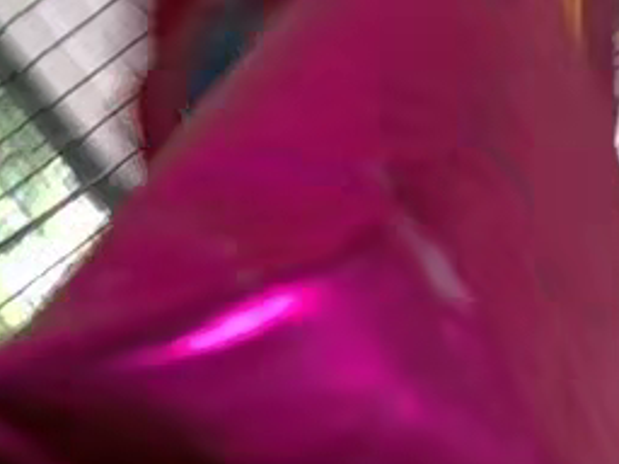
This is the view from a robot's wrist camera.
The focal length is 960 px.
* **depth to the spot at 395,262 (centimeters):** 6
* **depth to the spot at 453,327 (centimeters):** 6
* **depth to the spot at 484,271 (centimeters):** 6
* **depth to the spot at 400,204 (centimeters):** 6
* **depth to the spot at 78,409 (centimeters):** 5
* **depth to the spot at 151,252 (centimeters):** 6
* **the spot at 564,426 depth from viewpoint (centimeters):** 6
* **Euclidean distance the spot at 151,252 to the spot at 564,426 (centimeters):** 3
